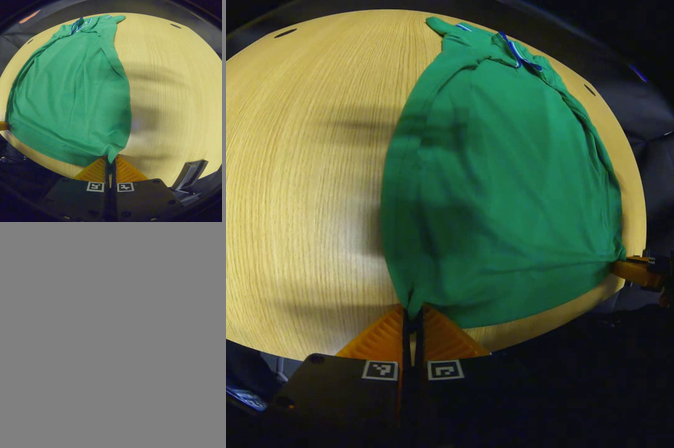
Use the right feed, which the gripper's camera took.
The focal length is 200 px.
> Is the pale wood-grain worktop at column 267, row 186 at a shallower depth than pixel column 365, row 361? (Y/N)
N.
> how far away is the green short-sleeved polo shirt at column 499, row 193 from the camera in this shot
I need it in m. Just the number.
0.157
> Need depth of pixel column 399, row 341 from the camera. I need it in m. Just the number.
0.088
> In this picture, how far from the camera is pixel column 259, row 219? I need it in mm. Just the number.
91
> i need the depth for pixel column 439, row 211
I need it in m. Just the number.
0.140
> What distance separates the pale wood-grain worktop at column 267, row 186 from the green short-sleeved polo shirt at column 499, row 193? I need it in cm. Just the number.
17.8
